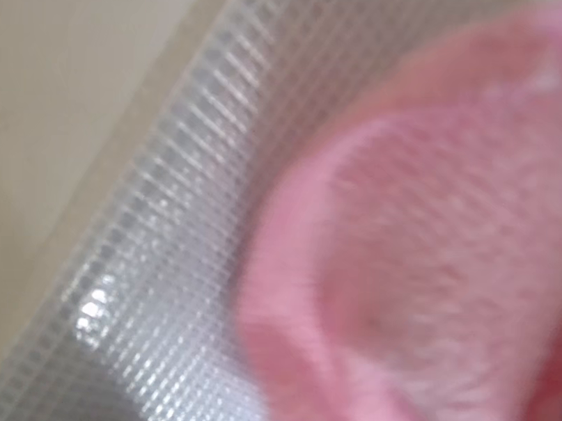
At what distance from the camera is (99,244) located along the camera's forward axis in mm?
67

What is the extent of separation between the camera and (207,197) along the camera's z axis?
0.076 metres

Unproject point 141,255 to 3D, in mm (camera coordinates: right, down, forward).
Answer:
(-22, 7, 72)

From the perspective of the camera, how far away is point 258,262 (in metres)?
0.086

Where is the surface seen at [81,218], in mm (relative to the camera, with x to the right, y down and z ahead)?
(-29, 1, 64)

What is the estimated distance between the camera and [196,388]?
0.090m

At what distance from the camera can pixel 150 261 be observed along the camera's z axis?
74 mm

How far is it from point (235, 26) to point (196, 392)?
6.3 centimetres

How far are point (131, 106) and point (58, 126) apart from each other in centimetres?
1.1

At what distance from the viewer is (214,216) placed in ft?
0.257

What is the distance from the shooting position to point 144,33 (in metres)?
0.059

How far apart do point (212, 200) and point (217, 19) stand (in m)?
0.026

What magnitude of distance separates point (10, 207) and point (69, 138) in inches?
0.48

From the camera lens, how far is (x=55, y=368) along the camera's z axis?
70mm

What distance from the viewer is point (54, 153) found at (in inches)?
2.26

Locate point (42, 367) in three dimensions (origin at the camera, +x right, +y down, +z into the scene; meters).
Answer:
(-0.038, 0.024, 0.068)
